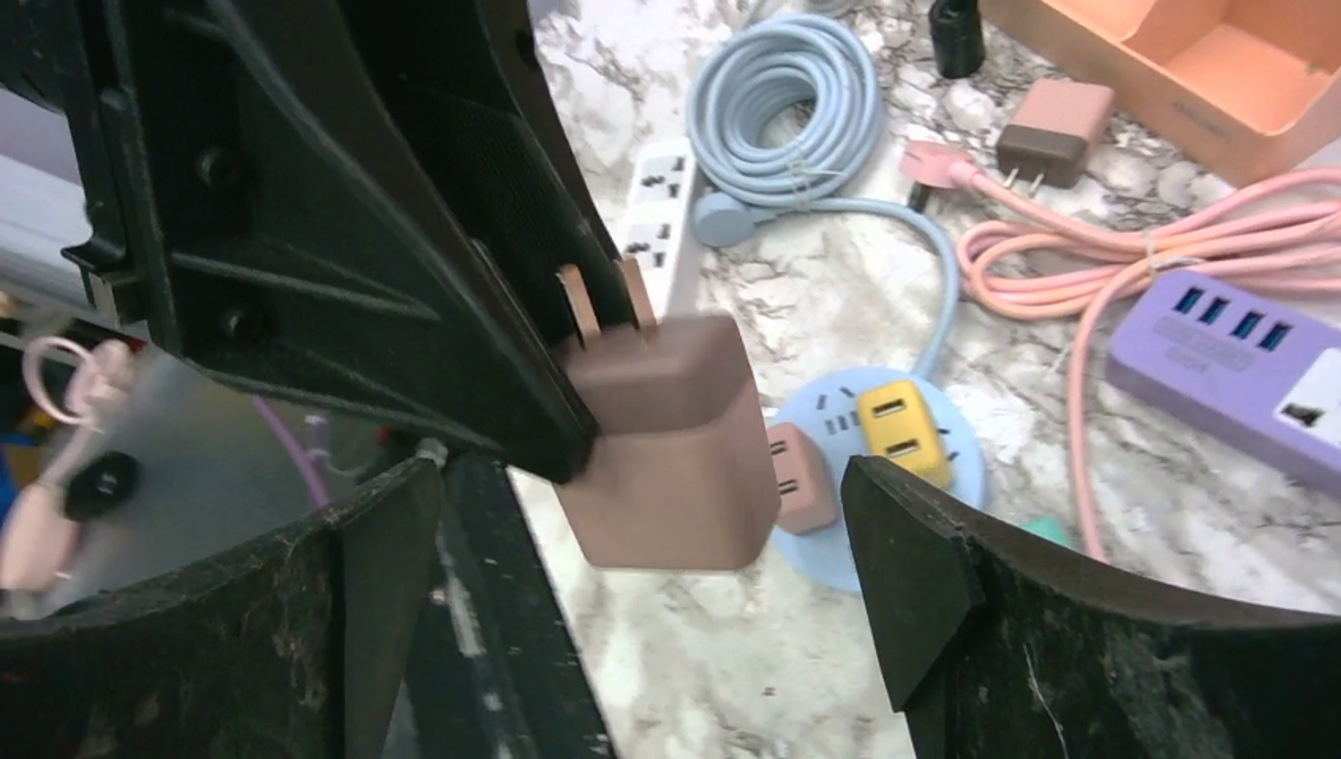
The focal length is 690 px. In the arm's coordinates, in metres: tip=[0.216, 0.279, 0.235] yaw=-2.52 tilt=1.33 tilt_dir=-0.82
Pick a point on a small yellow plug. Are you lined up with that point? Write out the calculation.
Small yellow plug: pixel (900, 434)
Where the gripper would land if lowered straight down: (644, 468)
Gap right in the image: about 0.034 m
Gap up in the image: about 0.049 m
Image right, in the arm's axes = (cos(yaw), sin(yaw)) = (cos(-2.52), sin(-2.52)) = (-0.813, -0.582)
Image up, in the arm's axes = (-sin(yaw), cos(yaw)) = (0.582, -0.813)
Move = gap right * image right + gap up * image up = 0.034 * (-0.813, -0.582) + 0.049 * (0.582, -0.813) = (0.001, -0.060) m
New position = tip + move = (0.216, 0.279) + (0.001, -0.060) = (0.217, 0.219) m
Distance to move = sqrt(0.001^2 + (-0.060)^2) = 0.060 m
Lined up (within 0.02 m)? 0.060 >= 0.02, so no
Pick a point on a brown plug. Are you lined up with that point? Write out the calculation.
Brown plug: pixel (672, 502)
Where the gripper would land if lowered straight down: (644, 468)
Gap right in the image: about 0.015 m
Gap up in the image: about -0.013 m
Image right, in the arm's axes = (cos(yaw), sin(yaw)) = (cos(-2.52), sin(-2.52)) = (-0.813, -0.582)
Image up, in the arm's axes = (-sin(yaw), cos(yaw)) = (0.582, -0.813)
Move = gap right * image right + gap up * image up = 0.015 * (-0.813, -0.582) + (-0.013) * (0.582, -0.813) = (-0.020, 0.002) m
New position = tip + move = (0.216, 0.279) + (-0.020, 0.002) = (0.196, 0.281) m
Distance to move = sqrt((-0.020)^2 + 0.002^2) = 0.02010 m
Lined up (within 0.02 m)? 0.02010 >= 0.02, so no
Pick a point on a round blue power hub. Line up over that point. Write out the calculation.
Round blue power hub: pixel (816, 410)
Where the gripper would land if lowered straight down: (644, 468)
Gap right in the image: about -0.010 m, ignoring height (the point only appears right of the landing spot because of the viewpoint)
Gap up in the image: about 0.084 m
Image right, in the arm's axes = (cos(yaw), sin(yaw)) = (cos(-2.52), sin(-2.52)) = (-0.813, -0.582)
Image up, in the arm's axes = (-sin(yaw), cos(yaw)) = (0.582, -0.813)
Move = gap right * image right + gap up * image up = -0.010 * (-0.813, -0.582) + 0.084 * (0.582, -0.813) = (0.057, -0.062) m
New position = tip + move = (0.216, 0.279) + (0.057, -0.062) = (0.273, 0.217) m
Distance to move = sqrt(0.057^2 + (-0.062)^2) = 0.084 m
Lined up before the move (within 0.02 m)? 0.084 >= 0.02, so no
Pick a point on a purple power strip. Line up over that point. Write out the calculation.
Purple power strip: pixel (1221, 356)
Where the gripper would land if lowered straight down: (644, 468)
Gap right in the image: about 0.155 m
Gap up in the image: about 0.074 m
Image right, in the arm's axes = (cos(yaw), sin(yaw)) = (cos(-2.52), sin(-2.52)) = (-0.813, -0.582)
Image up, in the arm's axes = (-sin(yaw), cos(yaw)) = (0.582, -0.813)
Move = gap right * image right + gap up * image up = 0.155 * (-0.813, -0.582) + 0.074 * (0.582, -0.813) = (-0.083, -0.150) m
New position = tip + move = (0.216, 0.279) + (-0.083, -0.150) = (0.133, 0.129) m
Distance to move = sqrt((-0.083)^2 + (-0.150)^2) = 0.171 m
Lined up before the move (within 0.02 m)? 0.171 >= 0.02, so no
